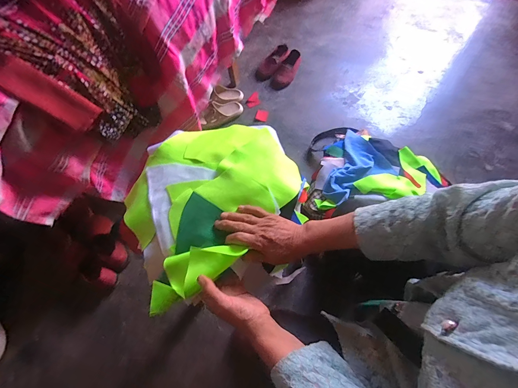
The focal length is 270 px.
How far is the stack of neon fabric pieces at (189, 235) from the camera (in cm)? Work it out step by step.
Edges: (136, 239), (295, 163)
True span parallel to the image plane ≈ 33.7 cm
Span in pixels = √((295 - 136)² + (239 - 163)²) = 176 px
Depth = focal length · true span / span in pixels = 270 · 33.7 / 176 = 51.7 cm
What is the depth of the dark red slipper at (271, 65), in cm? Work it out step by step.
Edges: (286, 44), (257, 81)
True span parallel to the image plane ≈ 22.5 cm
Span in pixels = √((286 - 257)² + (81 - 44)²) = 47 px
Depth = focal length · true span / span in pixels = 270 · 22.5 / 47 = 129.3 cm
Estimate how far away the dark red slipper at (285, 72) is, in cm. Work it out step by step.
Edges: (299, 52), (274, 90)
True span parallel to the image plane ≈ 21.7 cm
Span in pixels = √((299 - 274)² + (90 - 52)²) = 45 px
Depth = focal length · true span / span in pixels = 270 · 21.7 / 45 = 130.2 cm
